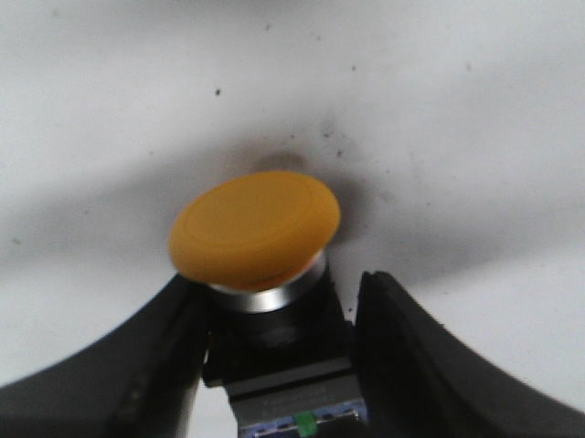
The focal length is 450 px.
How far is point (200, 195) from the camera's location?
0.400 feet

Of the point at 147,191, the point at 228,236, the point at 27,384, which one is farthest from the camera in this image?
the point at 147,191

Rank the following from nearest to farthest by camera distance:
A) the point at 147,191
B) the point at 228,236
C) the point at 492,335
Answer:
the point at 228,236 < the point at 147,191 < the point at 492,335

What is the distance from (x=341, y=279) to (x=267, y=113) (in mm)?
57

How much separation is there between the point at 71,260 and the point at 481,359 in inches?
4.20

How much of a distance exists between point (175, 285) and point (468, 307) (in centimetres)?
9.8

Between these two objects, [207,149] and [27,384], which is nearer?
[27,384]

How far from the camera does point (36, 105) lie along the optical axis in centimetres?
10.7

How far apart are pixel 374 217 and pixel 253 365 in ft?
0.17

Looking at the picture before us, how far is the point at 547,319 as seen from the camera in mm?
154

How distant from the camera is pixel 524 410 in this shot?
0.212ft

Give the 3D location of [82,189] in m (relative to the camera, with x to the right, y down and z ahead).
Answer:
(-0.055, -0.002, 0.118)

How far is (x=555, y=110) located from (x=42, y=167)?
135mm

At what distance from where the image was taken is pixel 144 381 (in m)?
0.07

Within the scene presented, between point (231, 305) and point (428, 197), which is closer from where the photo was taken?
point (231, 305)

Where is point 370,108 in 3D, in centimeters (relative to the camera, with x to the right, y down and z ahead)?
(2.0, -2.4, 11.6)

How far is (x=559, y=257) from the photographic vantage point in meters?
0.14

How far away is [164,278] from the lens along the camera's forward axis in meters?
0.13

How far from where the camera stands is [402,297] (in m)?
0.10

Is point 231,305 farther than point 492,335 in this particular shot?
No

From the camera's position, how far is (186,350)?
9.2cm

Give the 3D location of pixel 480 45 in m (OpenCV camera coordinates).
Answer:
(0.046, -0.038, 0.112)
